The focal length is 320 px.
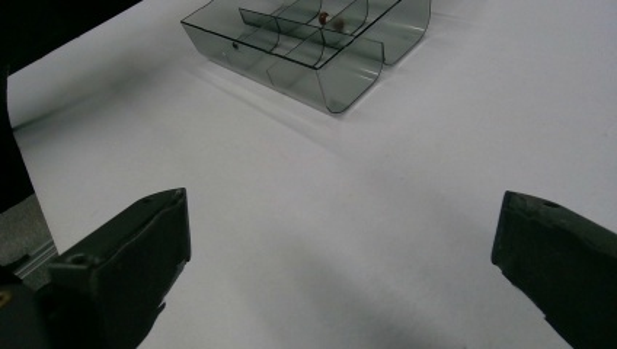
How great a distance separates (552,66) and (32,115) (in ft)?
1.67

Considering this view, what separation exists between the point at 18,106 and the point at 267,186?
406 millimetres

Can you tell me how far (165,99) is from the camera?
0.992 ft

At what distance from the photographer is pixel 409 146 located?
19.2cm

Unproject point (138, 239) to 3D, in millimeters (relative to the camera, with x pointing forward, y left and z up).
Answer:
(67, 36, -14)

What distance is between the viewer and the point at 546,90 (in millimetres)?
188

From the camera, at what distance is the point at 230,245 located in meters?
0.18

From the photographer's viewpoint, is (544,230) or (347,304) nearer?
(544,230)

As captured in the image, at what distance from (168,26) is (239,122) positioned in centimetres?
26.3

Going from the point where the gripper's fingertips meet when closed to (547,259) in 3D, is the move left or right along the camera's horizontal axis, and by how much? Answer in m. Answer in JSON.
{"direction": "right", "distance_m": 0.041}

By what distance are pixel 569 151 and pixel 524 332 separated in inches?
3.82

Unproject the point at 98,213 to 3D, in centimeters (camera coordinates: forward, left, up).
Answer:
(23.0, 15.4, -2.8)

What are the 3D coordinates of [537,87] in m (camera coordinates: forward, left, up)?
(0.192, -0.140, 0.053)

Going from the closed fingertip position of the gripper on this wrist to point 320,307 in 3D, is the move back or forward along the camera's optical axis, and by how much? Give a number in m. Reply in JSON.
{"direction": "forward", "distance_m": 0.038}

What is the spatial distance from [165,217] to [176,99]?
0.821 feet

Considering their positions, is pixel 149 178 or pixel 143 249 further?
pixel 149 178

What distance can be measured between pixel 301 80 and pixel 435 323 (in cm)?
15.8

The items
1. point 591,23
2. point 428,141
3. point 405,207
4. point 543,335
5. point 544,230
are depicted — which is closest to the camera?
point 544,230

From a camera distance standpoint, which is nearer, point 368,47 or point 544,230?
point 544,230

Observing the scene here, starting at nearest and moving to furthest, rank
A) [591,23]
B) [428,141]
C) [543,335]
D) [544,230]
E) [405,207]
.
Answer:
[544,230]
[543,335]
[405,207]
[428,141]
[591,23]

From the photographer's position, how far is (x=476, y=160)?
0.570ft

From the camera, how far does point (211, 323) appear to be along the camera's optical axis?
0.523 ft

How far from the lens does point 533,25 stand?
226mm

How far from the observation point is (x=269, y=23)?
313 mm

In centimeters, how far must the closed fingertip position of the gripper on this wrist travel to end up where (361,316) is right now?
6.7

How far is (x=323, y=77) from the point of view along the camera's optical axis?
0.629 feet

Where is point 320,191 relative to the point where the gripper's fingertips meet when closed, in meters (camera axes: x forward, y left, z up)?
(0.077, 0.001, -0.004)
